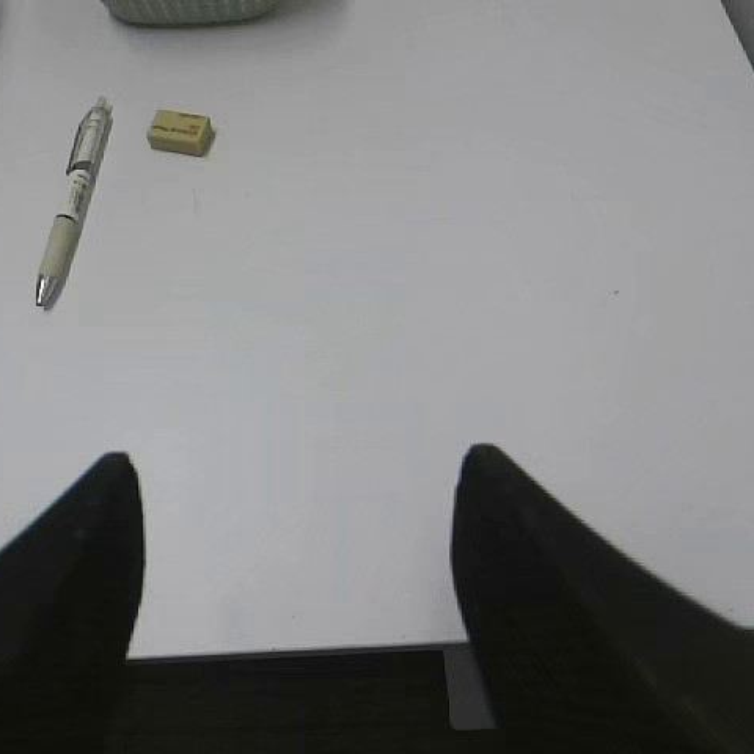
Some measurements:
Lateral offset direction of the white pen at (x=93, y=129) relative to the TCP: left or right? left
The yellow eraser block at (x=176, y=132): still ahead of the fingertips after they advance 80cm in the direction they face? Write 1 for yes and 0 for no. 0
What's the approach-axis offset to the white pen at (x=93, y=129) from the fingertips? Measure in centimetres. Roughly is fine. 36
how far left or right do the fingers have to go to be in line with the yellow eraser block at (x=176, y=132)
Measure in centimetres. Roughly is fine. 6 to the left
